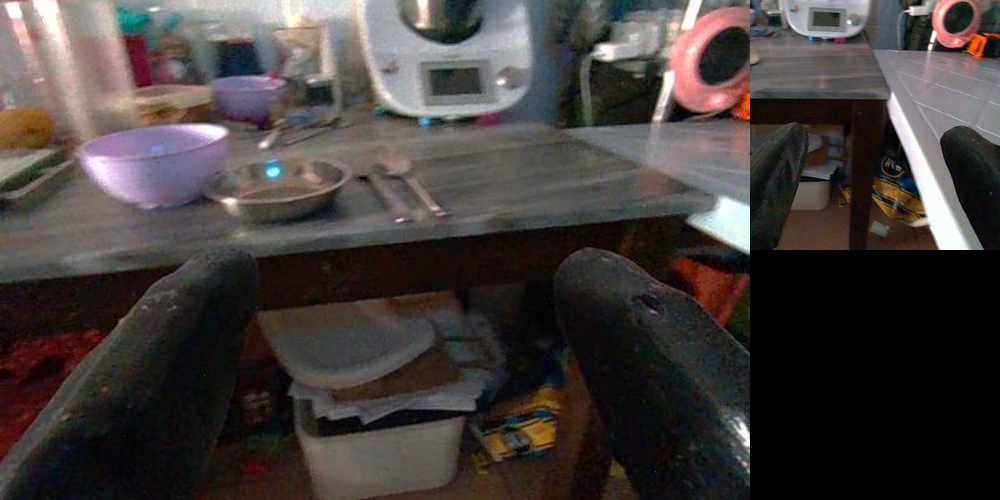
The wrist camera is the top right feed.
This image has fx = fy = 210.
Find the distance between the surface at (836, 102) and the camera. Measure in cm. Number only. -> 37.8
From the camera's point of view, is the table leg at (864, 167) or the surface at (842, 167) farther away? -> surface at (842, 167)
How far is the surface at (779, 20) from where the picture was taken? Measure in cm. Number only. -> 77.7
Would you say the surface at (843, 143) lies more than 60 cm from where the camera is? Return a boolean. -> True
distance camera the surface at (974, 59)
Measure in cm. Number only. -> 61.2
